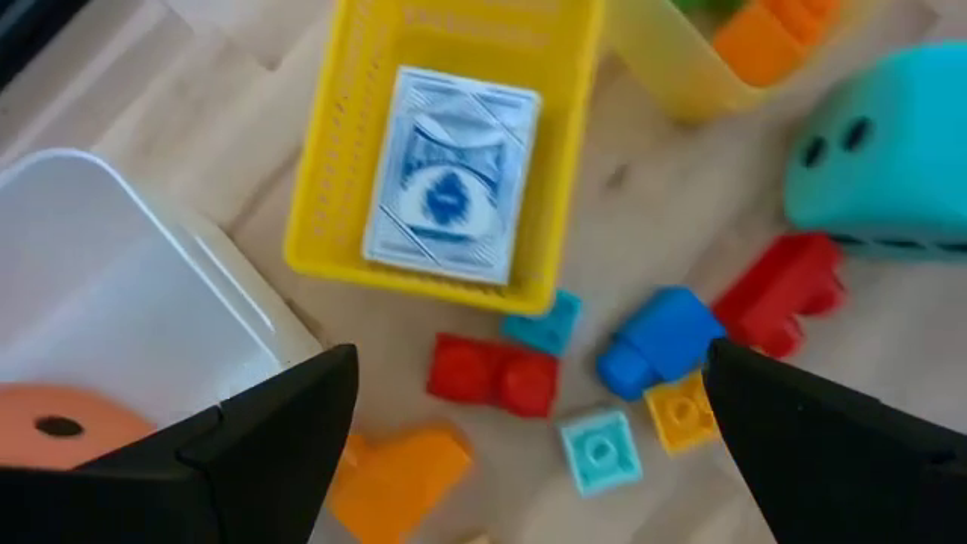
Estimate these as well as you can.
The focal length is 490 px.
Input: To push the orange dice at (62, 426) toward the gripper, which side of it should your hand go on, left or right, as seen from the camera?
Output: Left.
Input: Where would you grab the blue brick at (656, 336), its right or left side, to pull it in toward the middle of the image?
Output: Left.
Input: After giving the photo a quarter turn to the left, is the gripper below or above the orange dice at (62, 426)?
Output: Above.
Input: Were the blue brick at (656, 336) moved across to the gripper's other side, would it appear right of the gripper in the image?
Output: No.
